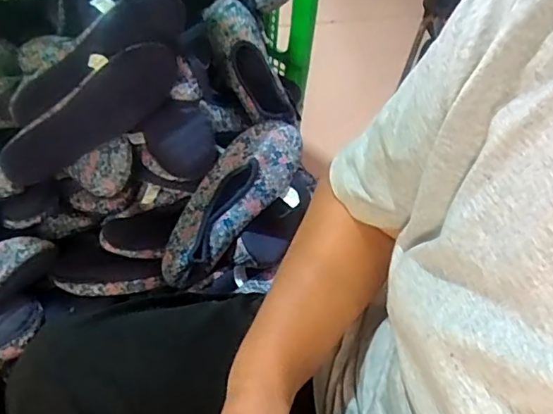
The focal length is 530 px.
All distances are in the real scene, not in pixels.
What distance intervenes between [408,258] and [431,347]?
2.64 inches

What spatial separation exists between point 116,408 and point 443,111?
32.4 centimetres

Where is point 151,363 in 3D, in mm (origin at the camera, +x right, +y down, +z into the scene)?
(-102, 128, 426)

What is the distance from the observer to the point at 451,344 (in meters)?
0.31

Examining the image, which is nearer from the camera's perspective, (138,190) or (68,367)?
(68,367)

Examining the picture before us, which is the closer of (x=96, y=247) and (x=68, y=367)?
(x=68, y=367)

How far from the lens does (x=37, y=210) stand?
735mm

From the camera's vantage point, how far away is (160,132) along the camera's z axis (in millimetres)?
731

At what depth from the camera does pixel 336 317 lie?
0.41m

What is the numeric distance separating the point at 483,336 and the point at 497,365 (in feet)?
0.06

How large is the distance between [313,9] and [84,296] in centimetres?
57.9

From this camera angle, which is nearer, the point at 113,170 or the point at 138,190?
the point at 113,170

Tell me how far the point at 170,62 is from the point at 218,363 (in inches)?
17.80

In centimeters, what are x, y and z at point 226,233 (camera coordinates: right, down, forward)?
(-6.5, 3.5, 69.0)

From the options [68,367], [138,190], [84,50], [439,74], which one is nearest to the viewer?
[439,74]

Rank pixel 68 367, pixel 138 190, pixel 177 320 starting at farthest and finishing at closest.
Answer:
pixel 138 190, pixel 177 320, pixel 68 367

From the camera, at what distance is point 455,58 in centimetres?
30.9

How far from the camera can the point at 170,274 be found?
67.9 cm

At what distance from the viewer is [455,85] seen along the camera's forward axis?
12.10 inches

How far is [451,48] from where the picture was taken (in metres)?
0.32

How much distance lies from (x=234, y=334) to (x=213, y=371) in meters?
0.04

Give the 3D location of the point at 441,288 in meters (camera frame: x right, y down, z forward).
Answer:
(0.101, 0.050, 0.326)

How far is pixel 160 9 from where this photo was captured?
0.74 m
